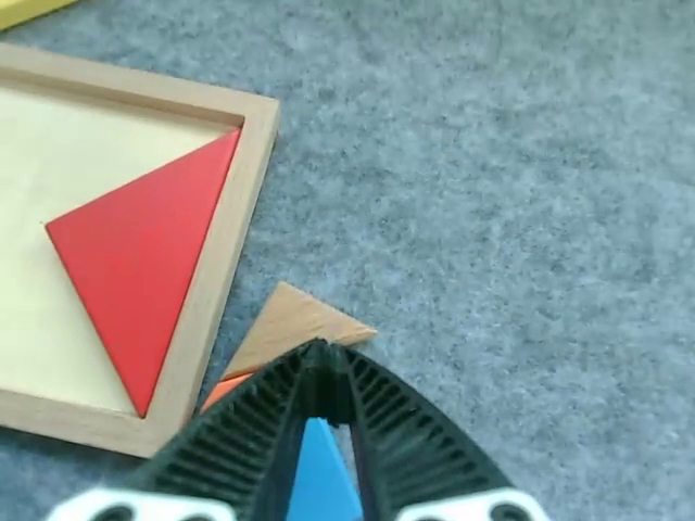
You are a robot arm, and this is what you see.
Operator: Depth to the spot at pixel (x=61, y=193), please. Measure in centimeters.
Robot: 16.3 centimetres
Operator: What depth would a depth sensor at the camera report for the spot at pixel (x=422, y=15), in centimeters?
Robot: 19.7 centimetres
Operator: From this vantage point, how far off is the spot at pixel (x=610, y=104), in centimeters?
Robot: 18.8 centimetres
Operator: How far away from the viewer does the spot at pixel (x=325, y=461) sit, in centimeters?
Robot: 13.4 centimetres
